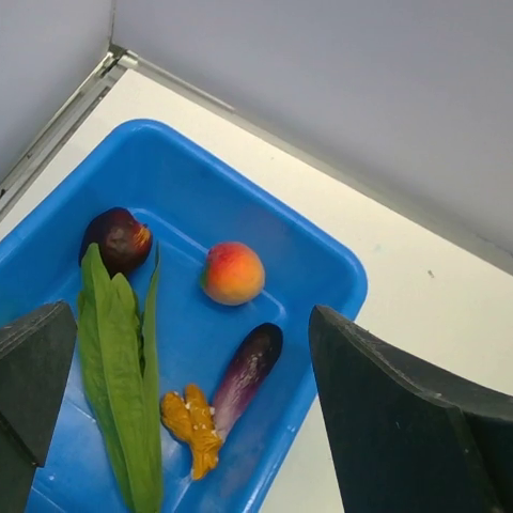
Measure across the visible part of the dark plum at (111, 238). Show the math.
True span ~ 7.1 cm
Endpoints: (86, 227), (147, 255)
Span in pixels = sqrt((147 - 86)**2 + (255 - 227)**2) = 67 px
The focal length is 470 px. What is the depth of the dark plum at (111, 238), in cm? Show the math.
Depth = focal length * true span / span in pixels = 470 * 7.1 / 67 = 49.8 cm
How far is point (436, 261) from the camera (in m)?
0.668
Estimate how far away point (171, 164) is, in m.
0.509
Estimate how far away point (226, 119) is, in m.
0.694
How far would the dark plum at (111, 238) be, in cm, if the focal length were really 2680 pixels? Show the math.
Depth = focal length * true span / span in pixels = 2680 * 7.1 / 67 = 284.0 cm
